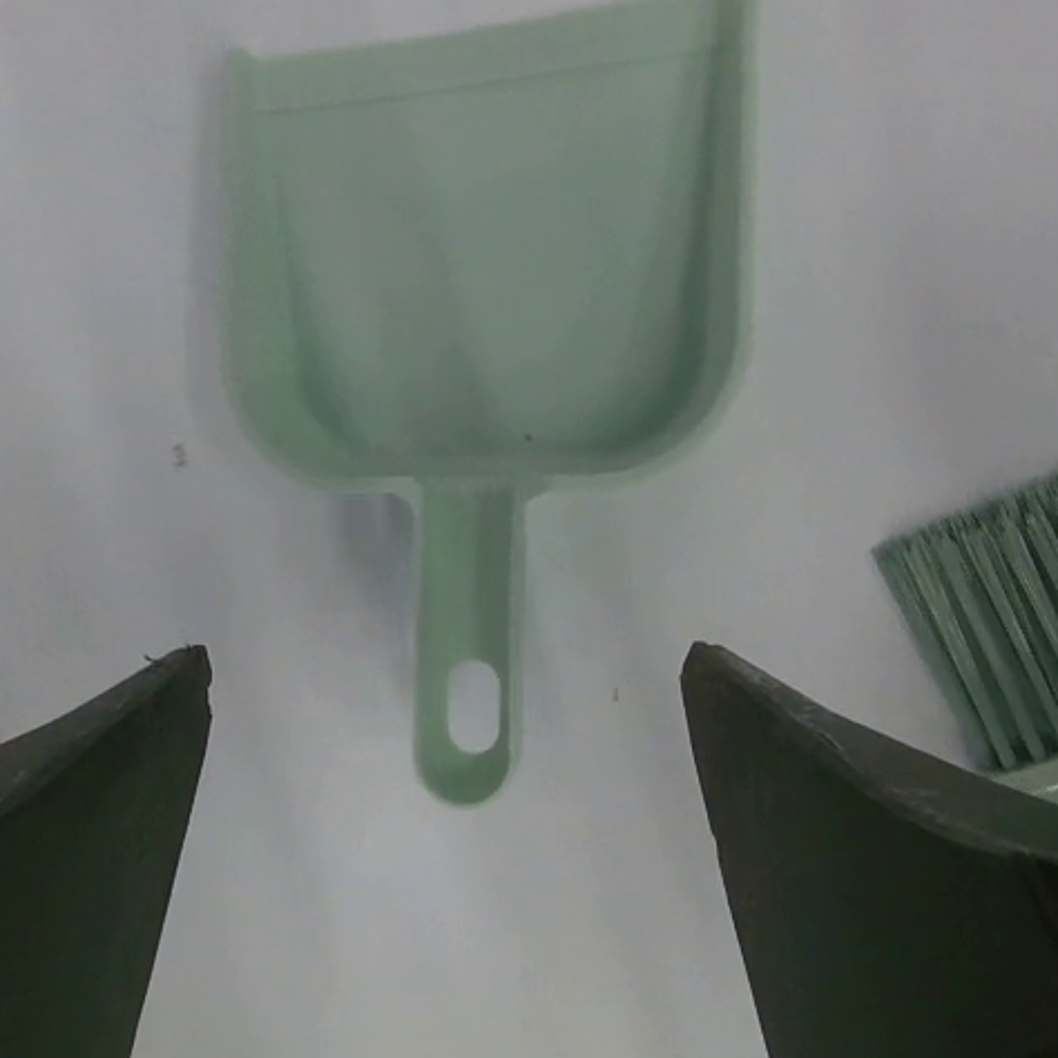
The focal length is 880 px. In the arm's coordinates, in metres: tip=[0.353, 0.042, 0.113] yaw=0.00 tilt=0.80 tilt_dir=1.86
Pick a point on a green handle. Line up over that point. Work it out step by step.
Green handle: at (472, 530)
Going straight down, the gripper lands at: (552, 564)
Error right in the image ≈ -0.023 m
Error up in the image ≈ 0.009 m
Image right, in the arm's axes = (cos(yaw), sin(yaw)) = (cos(0.00), sin(0.00)) = (1.000, 0.000)
Image up, in the arm's axes = (-sin(yaw), cos(yaw)) = (0.000, 1.000)
Move = error right × image right + error up × image up = -0.023 × (1.000, 0.000) + 0.009 × (0.000, 1.000) = (-0.023, 0.009) m
Goal = tip + move = (0.353, 0.042) + (-0.023, 0.009) = (0.330, 0.051) m
Distance to move = √((-0.023)² + 0.009²) = 0.025 m
Already lined up (within 0.02 m)? 0.025 ≥ 0.02, so no
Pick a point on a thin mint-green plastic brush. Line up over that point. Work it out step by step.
Thin mint-green plastic brush: at (1025, 592)
Going straight down, the gripper lands at: (552, 564)
Error right in the image ≈ 0.117 m
Error up in the image ≈ -0.003 m
Image right, in the arm's axes = (cos(yaw), sin(yaw)) = (cos(0.00), sin(0.00)) = (1.000, 0.000)
Image up, in the arm's axes = (-sin(yaw), cos(yaw)) = (0.000, 1.000)
Move = error right × image right + error up × image up = 0.117 × (1.000, 0.000) + (-0.003) × (0.000, 1.000) = (0.117, -0.003) m
Goal = tip + move = (0.353, 0.042) + (0.117, -0.003) = (0.470, 0.039) m
Distance to move = √(0.117² + (-0.003)²) = 0.117 m
Already lined up (within 0.02 m)? 0.117 ≥ 0.02, so no
